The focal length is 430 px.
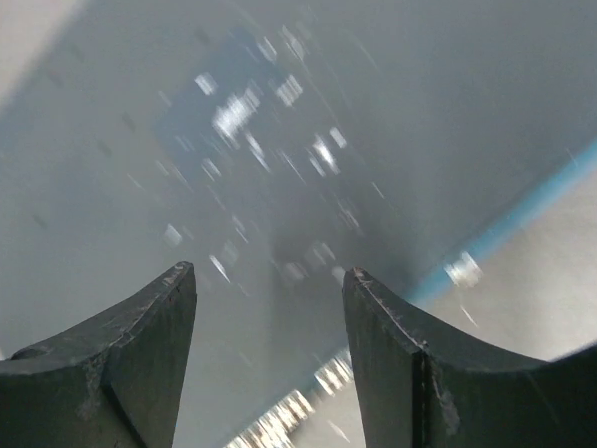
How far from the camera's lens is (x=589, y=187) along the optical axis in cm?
21.3

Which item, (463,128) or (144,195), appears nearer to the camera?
(463,128)

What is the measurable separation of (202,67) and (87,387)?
0.711ft

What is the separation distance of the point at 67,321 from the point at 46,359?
0.724 feet

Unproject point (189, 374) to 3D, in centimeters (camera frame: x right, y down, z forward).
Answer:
(-5.8, 8.0, 22.8)

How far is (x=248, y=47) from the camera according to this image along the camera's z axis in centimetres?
23.6

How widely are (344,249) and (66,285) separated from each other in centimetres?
17.8

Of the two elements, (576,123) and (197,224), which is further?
(197,224)

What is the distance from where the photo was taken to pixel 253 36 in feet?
0.78

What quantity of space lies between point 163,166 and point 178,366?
5.97 inches

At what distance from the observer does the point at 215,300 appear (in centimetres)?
22.7

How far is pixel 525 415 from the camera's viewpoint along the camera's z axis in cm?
4.9

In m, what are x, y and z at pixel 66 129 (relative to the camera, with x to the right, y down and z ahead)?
(-0.153, -0.062, 0.276)

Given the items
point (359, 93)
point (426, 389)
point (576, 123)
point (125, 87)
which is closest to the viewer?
point (426, 389)

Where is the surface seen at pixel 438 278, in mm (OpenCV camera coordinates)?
(61, 24, 192)

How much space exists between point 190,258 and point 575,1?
0.21m

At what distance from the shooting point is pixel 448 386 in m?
0.06

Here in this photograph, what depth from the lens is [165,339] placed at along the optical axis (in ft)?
0.35

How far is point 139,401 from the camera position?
87 mm

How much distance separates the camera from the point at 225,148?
23.5cm

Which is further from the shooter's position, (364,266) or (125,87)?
(125,87)

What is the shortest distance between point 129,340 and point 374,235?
0.456ft

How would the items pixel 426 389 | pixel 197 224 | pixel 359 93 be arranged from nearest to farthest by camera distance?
pixel 426 389
pixel 359 93
pixel 197 224
